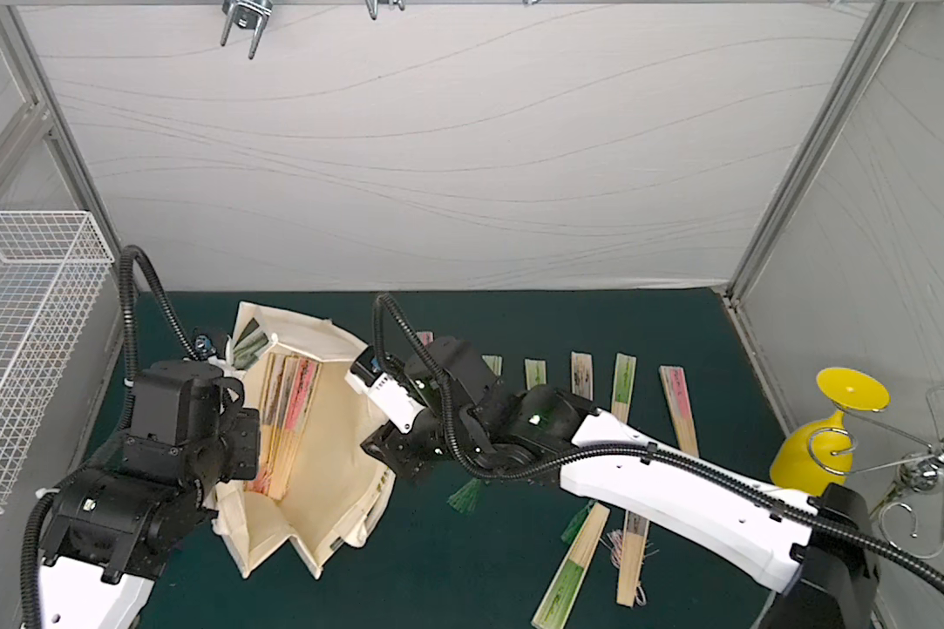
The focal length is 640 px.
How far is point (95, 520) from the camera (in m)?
0.441
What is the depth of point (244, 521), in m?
0.707
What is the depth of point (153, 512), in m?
0.443
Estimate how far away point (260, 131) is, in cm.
100.1
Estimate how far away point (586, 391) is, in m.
1.087
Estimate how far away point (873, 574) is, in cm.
47.4
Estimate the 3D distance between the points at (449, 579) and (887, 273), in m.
0.752
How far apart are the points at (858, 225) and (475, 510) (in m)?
0.719
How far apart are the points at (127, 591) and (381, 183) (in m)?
0.785
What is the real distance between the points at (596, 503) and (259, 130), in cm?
77.7
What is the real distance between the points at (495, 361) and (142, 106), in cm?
69.8
